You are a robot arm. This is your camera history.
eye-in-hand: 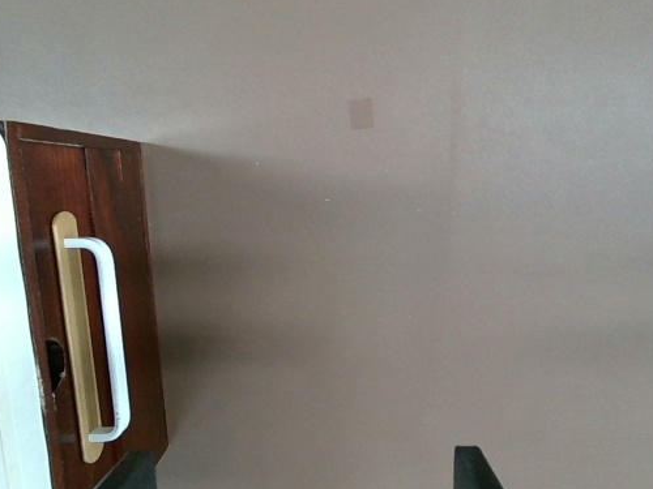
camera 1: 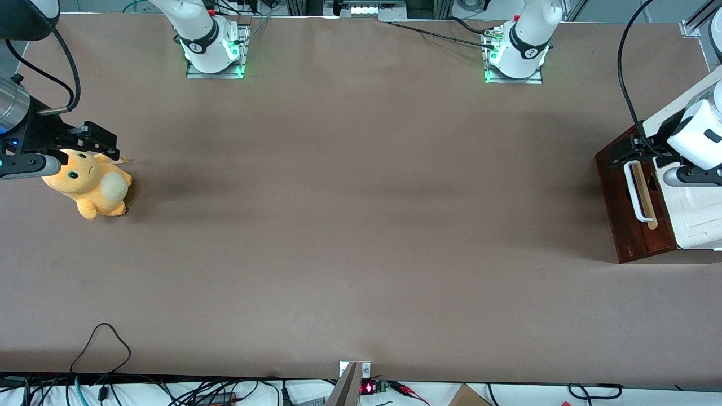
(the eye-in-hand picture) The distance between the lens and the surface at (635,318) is 52.4 cm.
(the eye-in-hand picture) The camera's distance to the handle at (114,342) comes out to 41.4 cm.
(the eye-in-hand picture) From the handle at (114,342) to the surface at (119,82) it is 26.9 cm.
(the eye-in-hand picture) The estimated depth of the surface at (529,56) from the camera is 49.3 cm.
